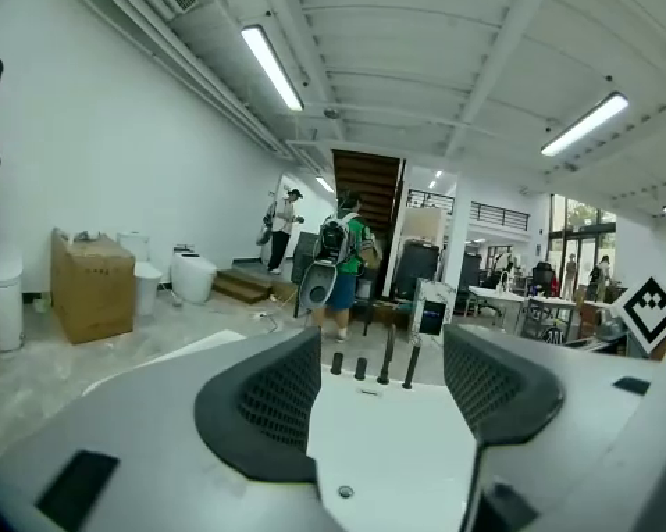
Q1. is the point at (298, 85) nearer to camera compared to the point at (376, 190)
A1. yep

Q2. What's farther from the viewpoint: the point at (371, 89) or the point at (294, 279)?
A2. The point at (294, 279) is the more distant one.

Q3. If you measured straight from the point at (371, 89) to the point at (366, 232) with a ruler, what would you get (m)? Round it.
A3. 1.7 m or so.

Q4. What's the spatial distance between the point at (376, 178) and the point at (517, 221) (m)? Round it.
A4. My estimate is 4.2 m.

